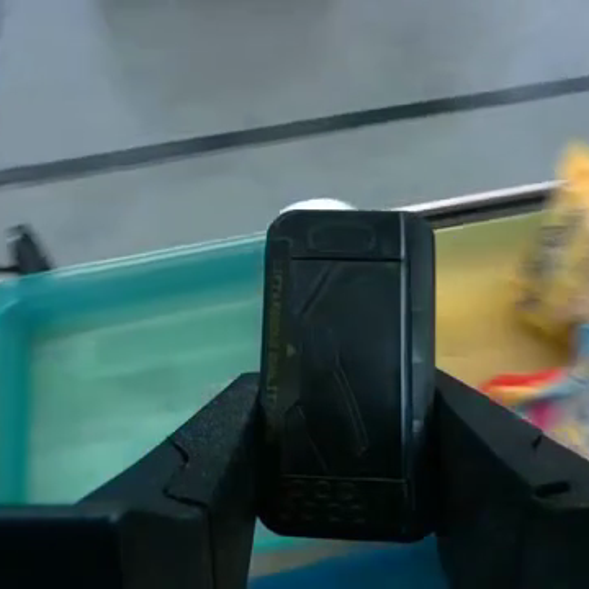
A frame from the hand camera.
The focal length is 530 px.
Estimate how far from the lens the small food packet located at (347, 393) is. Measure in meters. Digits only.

0.087

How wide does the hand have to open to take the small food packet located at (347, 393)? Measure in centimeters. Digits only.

2.9

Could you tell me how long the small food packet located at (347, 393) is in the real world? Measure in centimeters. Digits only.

5.5

